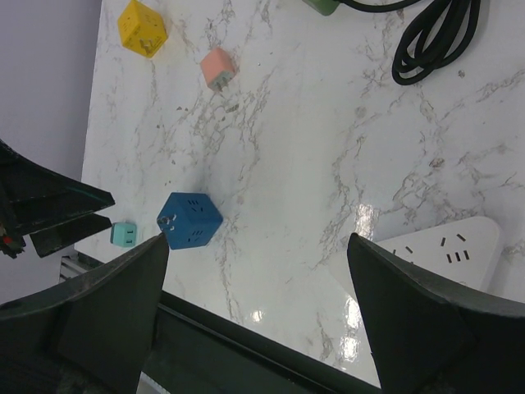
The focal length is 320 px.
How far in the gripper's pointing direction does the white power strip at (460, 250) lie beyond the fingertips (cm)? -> around 5.1 cm
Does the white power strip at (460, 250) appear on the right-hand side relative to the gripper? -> yes
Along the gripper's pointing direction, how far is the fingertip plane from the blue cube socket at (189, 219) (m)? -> around 0.173 m
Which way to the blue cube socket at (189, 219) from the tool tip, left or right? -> left
